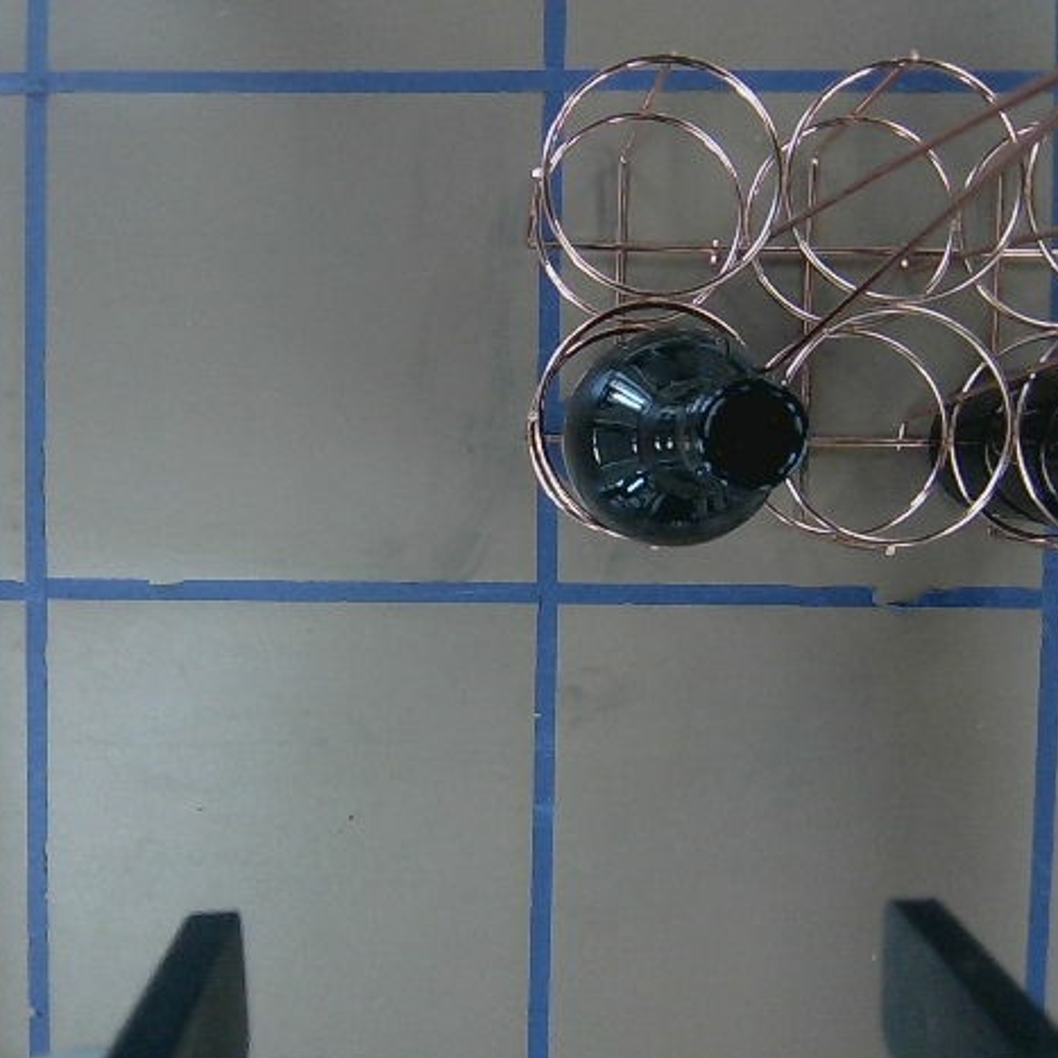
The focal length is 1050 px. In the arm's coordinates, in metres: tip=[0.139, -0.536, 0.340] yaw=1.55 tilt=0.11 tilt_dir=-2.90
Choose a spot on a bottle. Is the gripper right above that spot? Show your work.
Bottle: at (683, 440)
Where the gripper would land: (527, 673)
Error right in the image ≈ 0.035 m
Error up in the image ≈ 0.084 m
Image right, in the arm's axes = (cos(yaw), sin(yaw)) = (cos(1.55), sin(1.55)) = (0.021, 1.000)
Image up, in the arm's axes = (-sin(yaw), cos(yaw)) = (-1.000, 0.021)
Move = error right * image right + error up * image up = 0.035 * (0.021, 1.000) + 0.084 * (-1.000, 0.021) = (-0.083, 0.037) m
New position = tip + move = (0.139, -0.536) + (-0.083, 0.037) = (0.056, -0.499) m
Distance to move = sqrt((-0.083)^2 + 0.037^2) = 0.091 m
Lined up (within 0.02 m)? 0.091 >= 0.02, so no
